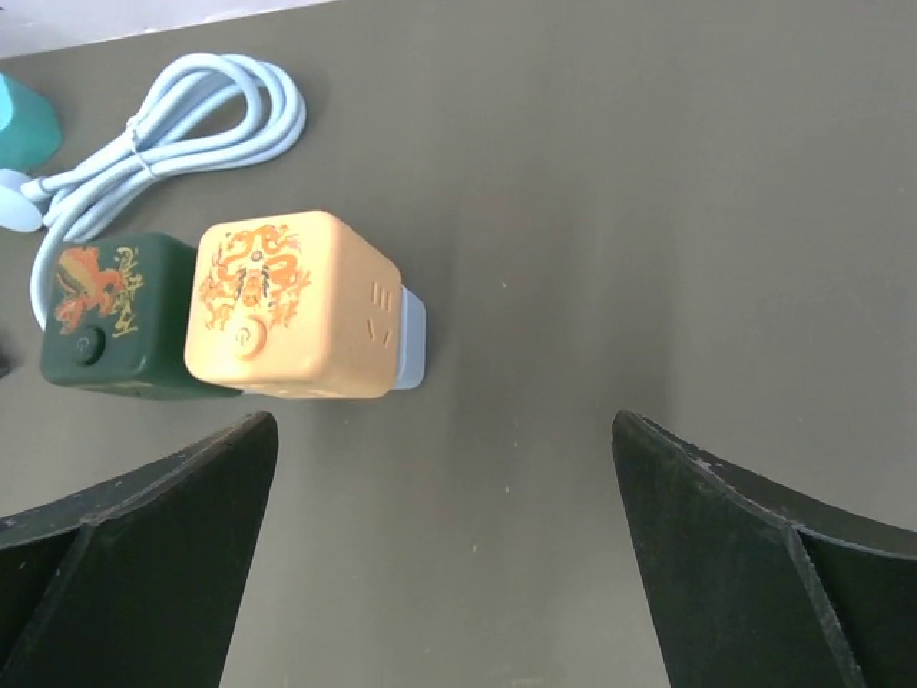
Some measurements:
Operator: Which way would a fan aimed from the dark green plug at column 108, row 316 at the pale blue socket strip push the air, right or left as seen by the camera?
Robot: Right.
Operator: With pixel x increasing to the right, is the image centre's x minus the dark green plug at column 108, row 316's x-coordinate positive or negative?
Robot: Positive.
